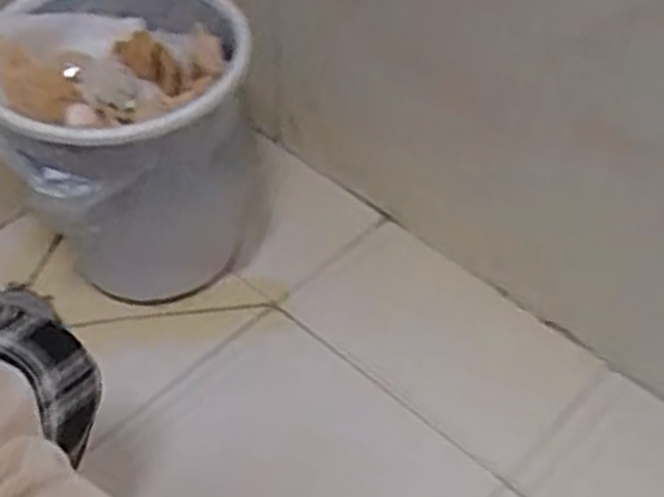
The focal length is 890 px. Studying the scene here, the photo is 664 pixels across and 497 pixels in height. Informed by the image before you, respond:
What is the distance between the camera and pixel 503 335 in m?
0.964

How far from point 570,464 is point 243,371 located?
34.7cm

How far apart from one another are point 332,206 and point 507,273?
24.2 cm

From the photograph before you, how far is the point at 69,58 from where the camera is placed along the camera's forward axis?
2.680ft

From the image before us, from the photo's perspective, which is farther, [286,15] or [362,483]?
[286,15]

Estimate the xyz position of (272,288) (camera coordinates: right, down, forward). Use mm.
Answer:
(-64, 43, 962)

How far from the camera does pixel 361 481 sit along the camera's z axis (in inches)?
32.87

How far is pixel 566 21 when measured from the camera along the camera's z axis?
71.0 cm

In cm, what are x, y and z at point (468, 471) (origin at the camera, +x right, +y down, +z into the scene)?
(12.7, 20.8, 82.1)

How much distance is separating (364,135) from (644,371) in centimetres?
39.4

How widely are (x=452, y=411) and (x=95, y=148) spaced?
1.671 feet

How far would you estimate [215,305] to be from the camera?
95.5 cm

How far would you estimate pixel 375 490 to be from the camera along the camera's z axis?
2.722 ft

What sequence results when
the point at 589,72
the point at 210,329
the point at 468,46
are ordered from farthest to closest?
1. the point at 210,329
2. the point at 468,46
3. the point at 589,72

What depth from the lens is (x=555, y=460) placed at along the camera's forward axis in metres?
0.909

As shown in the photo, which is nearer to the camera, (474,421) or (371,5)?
(371,5)

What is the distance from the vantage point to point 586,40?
70.6cm

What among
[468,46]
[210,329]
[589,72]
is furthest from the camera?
[210,329]

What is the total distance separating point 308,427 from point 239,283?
0.187 m

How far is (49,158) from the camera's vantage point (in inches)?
29.14

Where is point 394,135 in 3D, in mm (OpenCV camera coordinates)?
(69, -124, 974)

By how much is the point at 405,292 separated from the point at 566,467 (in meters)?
0.274

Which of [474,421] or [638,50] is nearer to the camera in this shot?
[638,50]
